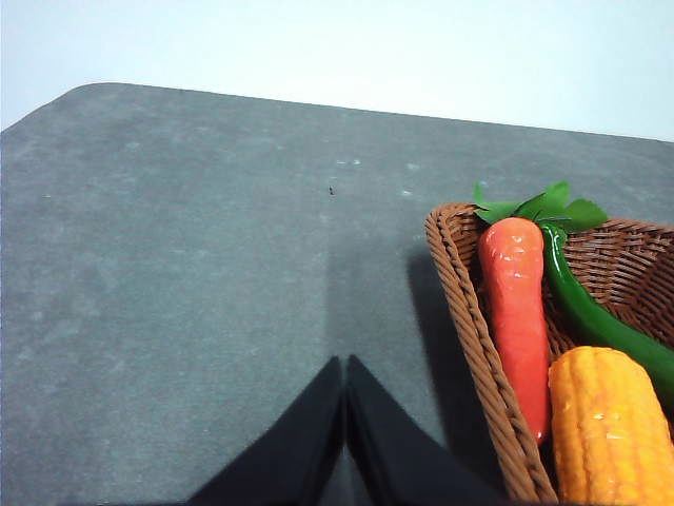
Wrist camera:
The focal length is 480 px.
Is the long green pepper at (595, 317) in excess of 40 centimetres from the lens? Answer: No.
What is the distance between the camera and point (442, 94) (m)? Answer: It's about 0.72 metres away.
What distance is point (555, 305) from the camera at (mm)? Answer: Maybe 316 millimetres.
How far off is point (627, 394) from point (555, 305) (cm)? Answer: Approximately 11 centimetres.
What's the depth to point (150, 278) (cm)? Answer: Close to 33 centimetres.
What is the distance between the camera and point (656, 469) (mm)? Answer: Maybe 180 millimetres.
